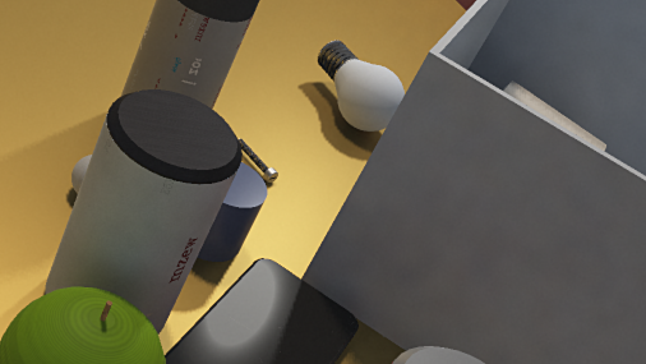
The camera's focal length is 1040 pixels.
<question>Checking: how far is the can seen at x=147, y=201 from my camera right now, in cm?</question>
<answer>46.2 cm</answer>
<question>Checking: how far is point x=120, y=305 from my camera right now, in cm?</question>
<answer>45.4 cm</answer>
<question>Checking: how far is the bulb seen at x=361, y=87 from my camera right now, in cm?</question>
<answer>76.1 cm</answer>
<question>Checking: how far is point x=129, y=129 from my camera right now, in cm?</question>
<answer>46.2 cm</answer>
